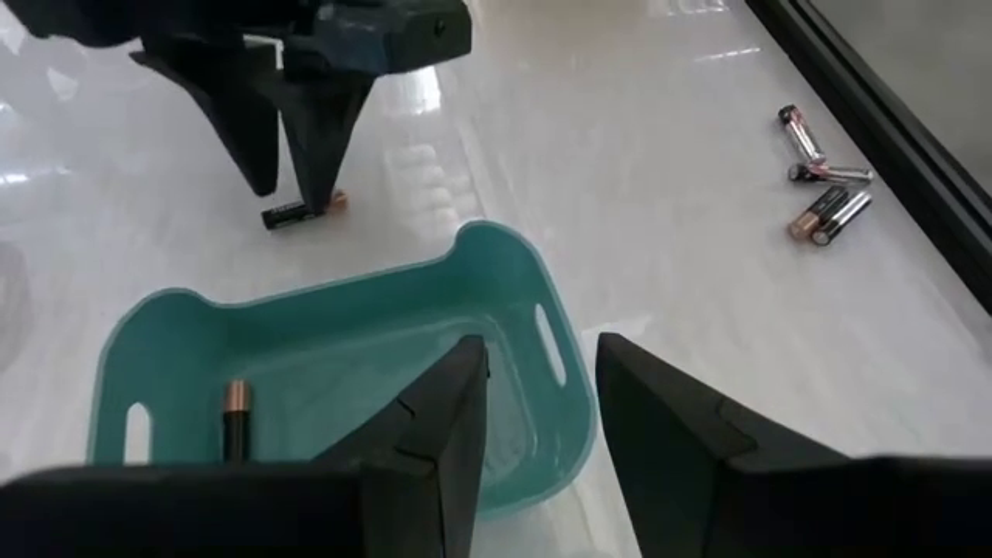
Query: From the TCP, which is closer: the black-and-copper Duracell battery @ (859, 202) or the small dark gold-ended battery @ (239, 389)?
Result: The jaws are nearer to one of the black-and-copper Duracell battery @ (859, 202) and the small dark gold-ended battery @ (239, 389), namely the small dark gold-ended battery.
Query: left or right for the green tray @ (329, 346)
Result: Relative to the end effector, the green tray falls on the left.
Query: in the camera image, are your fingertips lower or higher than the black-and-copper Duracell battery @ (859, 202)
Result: In the camera image, the fingertips appear lower than the black-and-copper Duracell battery @ (859, 202).
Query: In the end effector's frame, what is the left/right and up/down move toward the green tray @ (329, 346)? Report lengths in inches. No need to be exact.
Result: In gripper coordinates, pointing the fingers straight at the green tray @ (329, 346) calls for a shift of 3 in to the left and 2 in down.
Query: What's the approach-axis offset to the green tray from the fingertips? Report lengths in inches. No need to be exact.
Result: The along-axis distance from the fingertips to the green tray works out to 4 in.
